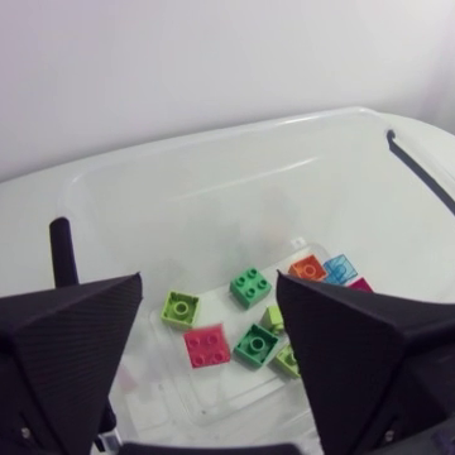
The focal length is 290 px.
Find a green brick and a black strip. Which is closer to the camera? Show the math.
Green brick: pixel (250, 287), depth ≈ 28.1 cm
Black strip: pixel (430, 182), depth ≈ 19.5 cm
Compare the depths: 19.5 < 28.1
Closer to the camera: black strip
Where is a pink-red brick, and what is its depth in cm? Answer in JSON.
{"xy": [206, 344], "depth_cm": 23.9}
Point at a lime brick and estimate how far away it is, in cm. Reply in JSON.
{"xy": [182, 305], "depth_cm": 26.7}
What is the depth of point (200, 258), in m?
0.259
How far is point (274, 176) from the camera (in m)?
0.232
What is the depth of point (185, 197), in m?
0.207
